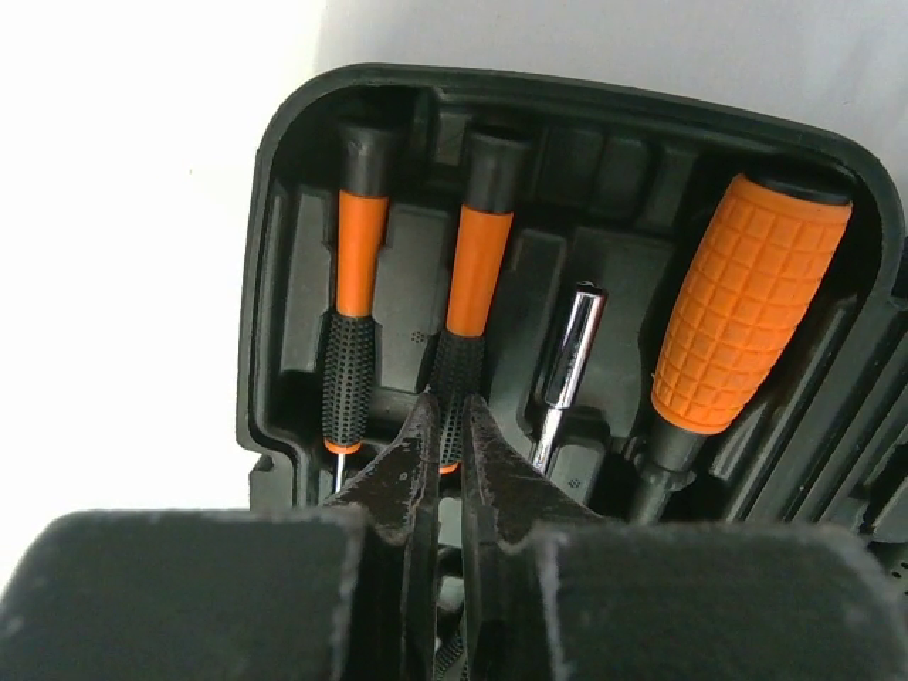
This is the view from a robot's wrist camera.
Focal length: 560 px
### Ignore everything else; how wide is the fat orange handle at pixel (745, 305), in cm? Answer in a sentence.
Measured across, the fat orange handle at pixel (745, 305) comes to 2.7 cm.

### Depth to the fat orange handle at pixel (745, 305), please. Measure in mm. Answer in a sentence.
Along the camera's viewing axis, the fat orange handle at pixel (745, 305) is 121 mm out.

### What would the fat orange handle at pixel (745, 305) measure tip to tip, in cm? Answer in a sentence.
The object referred to as the fat orange handle at pixel (745, 305) is roughly 6.1 cm long.

